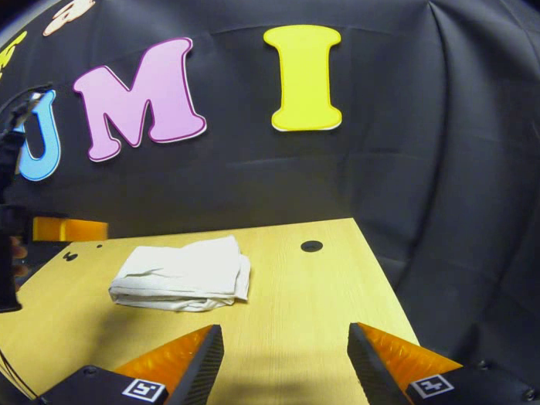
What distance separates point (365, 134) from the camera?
1.842 ft

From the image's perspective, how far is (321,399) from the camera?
210 millimetres

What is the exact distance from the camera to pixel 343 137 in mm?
571

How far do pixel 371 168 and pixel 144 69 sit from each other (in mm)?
650

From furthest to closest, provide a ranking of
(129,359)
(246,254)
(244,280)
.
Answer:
(246,254)
(244,280)
(129,359)

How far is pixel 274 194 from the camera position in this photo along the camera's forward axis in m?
0.660

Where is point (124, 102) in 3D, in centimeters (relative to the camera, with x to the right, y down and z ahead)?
(-36.8, -29.7, 50.2)

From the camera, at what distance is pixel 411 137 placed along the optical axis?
0.543 metres

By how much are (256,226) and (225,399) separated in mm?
541

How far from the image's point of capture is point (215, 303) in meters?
0.427

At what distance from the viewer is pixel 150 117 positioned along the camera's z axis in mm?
532

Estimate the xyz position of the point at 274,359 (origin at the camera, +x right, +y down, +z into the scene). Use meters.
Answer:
(0.005, 0.257, 0.293)

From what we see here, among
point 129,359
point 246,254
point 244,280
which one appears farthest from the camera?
point 246,254

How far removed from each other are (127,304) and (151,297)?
8.2 cm

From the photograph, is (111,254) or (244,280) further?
(111,254)

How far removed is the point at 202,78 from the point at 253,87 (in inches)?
4.78

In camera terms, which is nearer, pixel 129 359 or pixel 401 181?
pixel 129 359

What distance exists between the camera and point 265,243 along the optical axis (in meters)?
0.631

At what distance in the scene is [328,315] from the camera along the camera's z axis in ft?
1.192

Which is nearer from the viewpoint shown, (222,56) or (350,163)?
(222,56)

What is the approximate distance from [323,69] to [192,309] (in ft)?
2.094

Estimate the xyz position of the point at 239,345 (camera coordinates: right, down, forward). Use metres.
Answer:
(-0.051, 0.255, 0.327)

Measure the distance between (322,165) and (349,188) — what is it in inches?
4.46
